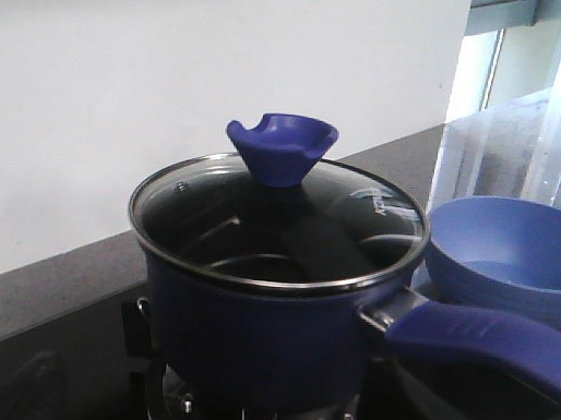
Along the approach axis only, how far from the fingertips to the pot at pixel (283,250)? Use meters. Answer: 0.143 meters in the pointing direction.
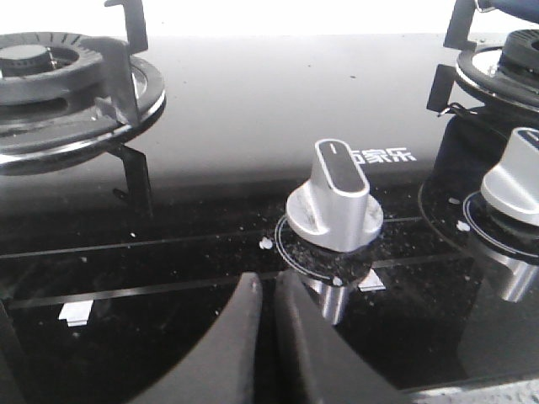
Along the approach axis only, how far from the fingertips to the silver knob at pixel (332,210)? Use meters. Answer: 0.051 meters in the pointing direction.
